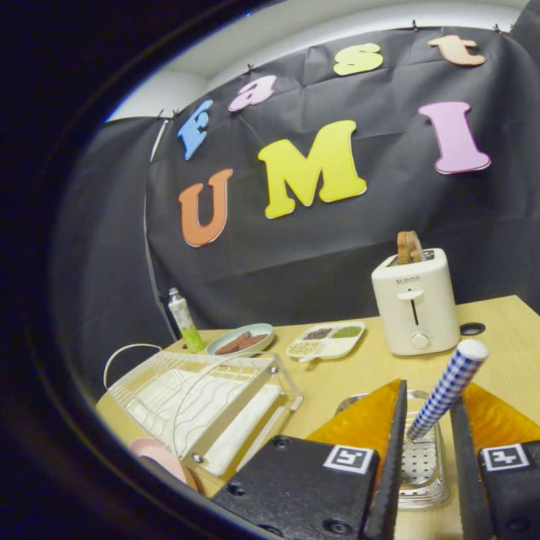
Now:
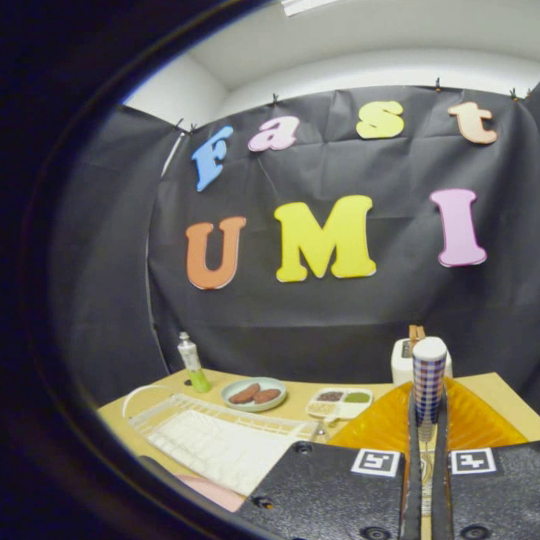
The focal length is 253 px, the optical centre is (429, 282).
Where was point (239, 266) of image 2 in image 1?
[229, 214]
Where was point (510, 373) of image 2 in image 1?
[535, 297]
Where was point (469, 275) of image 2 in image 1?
[473, 185]
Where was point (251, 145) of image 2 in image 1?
[231, 107]
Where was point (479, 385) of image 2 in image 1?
[497, 311]
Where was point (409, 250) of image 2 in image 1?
[401, 163]
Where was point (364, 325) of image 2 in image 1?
[359, 247]
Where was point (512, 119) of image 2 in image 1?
[499, 47]
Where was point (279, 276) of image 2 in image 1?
[268, 213]
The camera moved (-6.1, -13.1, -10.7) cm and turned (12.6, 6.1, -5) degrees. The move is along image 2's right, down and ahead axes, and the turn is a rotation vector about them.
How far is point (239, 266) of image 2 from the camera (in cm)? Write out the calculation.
Match in image 1: (229, 214)
Lens distortion: too large to triangulate
Estimated depth ≈ 72.2 cm
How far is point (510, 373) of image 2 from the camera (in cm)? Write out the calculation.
Match in image 1: (535, 297)
Lens distortion: too large to triangulate
Estimated depth ≈ 87.0 cm
